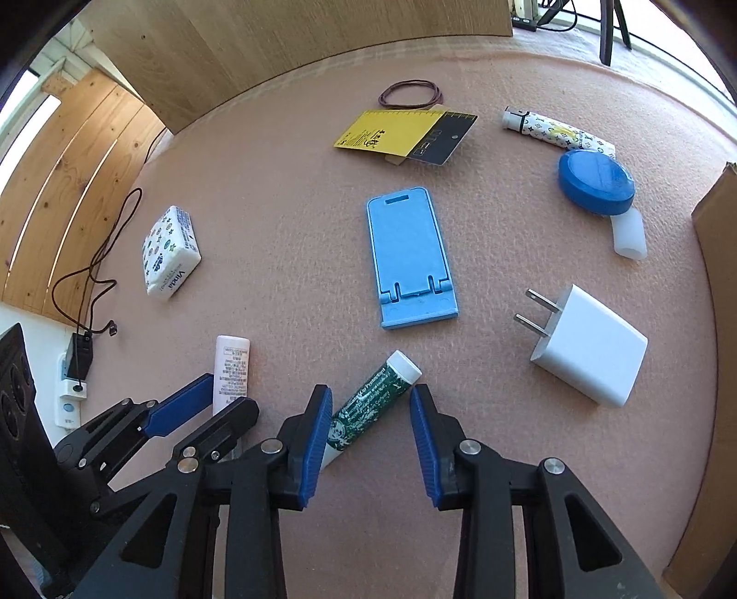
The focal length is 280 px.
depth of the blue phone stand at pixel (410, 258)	13.7 cm
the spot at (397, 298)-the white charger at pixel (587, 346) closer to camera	the white charger at pixel (587, 346)
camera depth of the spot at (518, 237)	12.6 cm
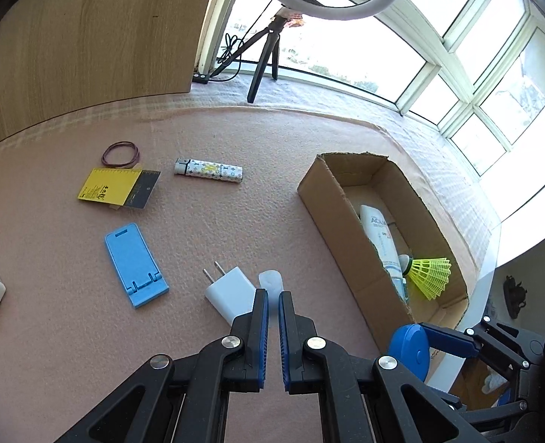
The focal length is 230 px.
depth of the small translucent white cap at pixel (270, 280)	12.8 cm
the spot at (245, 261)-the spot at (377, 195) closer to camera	the spot at (245, 261)
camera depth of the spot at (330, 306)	22.5 cm
